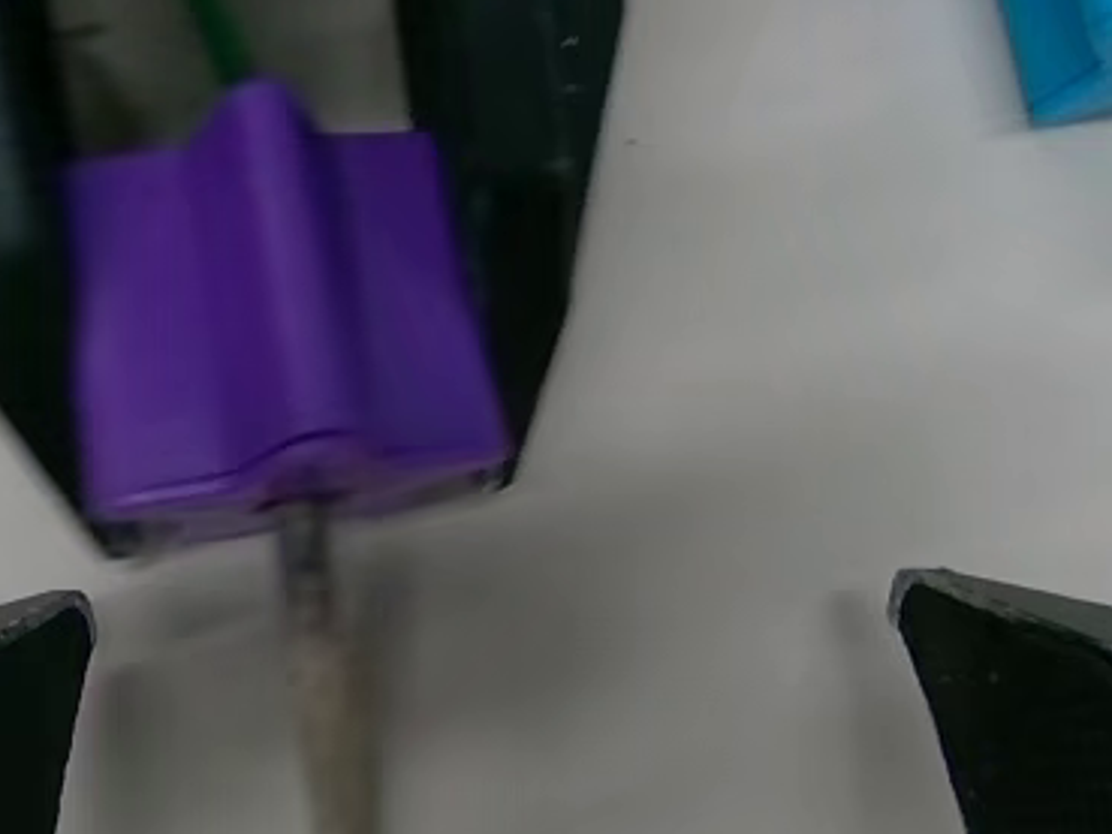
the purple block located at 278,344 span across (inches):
1.2
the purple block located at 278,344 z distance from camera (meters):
0.082
